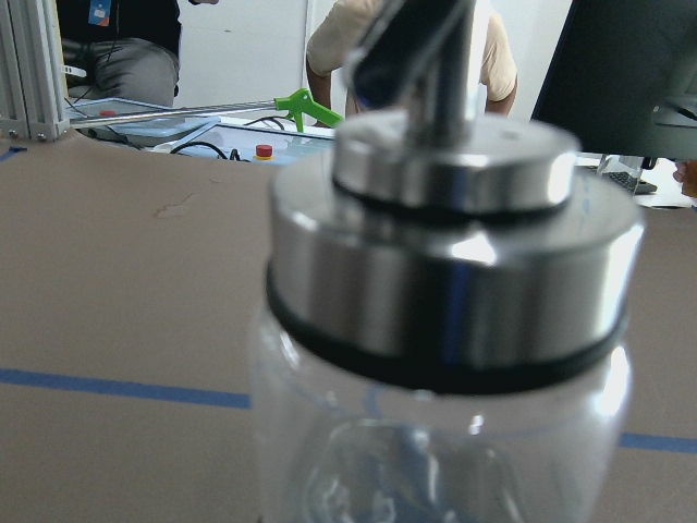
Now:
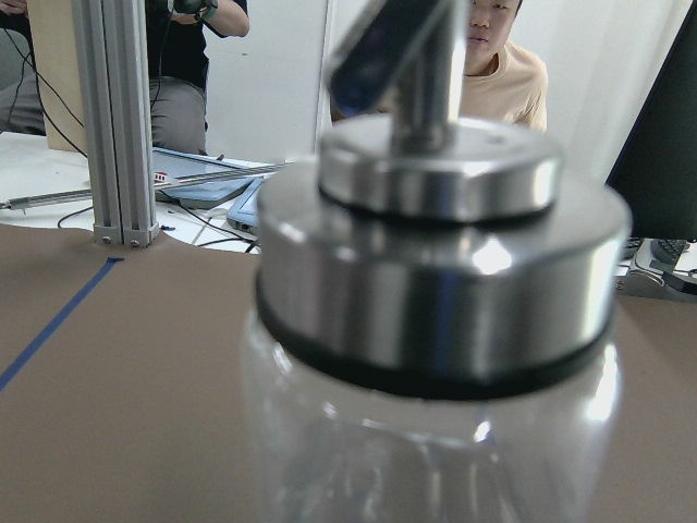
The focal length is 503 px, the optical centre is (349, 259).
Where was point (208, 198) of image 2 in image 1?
[155, 134]
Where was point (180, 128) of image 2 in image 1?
[144, 84]
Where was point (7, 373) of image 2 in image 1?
out of view
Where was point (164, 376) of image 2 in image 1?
[29, 227]
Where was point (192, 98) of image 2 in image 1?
[159, 58]
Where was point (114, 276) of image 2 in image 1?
[15, 164]
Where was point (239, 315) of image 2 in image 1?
[131, 191]
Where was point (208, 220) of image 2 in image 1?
hidden
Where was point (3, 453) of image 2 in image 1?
out of view
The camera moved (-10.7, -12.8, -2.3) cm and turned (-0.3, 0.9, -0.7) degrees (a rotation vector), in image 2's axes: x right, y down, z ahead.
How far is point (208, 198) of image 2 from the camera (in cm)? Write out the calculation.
In image 1: (155, 134)
Lens distortion: small
With the camera's turn undone = (155, 134) rotated by (0.3, -0.9, 0.7) degrees = (147, 128)
Parallax in y = 128 - 198 = -70 px
Pixels from centre = 128 - 259 = -131 px
Depth = (focal length × move down - pixels from centre × move ahead) / parallax = (503 × (-12.8) - (-131) × (-2.3)) / (-70) = (-6438.4 - 301.3) / (-70) = -6739.7 / (-70) = 96.3 cm
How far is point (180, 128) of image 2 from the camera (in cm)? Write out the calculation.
In image 1: (144, 84)
Lens distortion: small
With the camera's turn undone = (144, 84) rotated by (0.3, -0.9, 0.7) degrees = (137, 77)
Parallax in y = 77 - 128 = -51 px
Pixels from centre = 77 - 259 = -182 px
Depth = (focal length × move down - pixels from centre × move ahead) / parallax = (503 × (-12.8) - (-182) × (-2.3)) / (-51) = (-6438.4 - 418.6) / (-51) = -6857 / (-51) = 134.5 cm
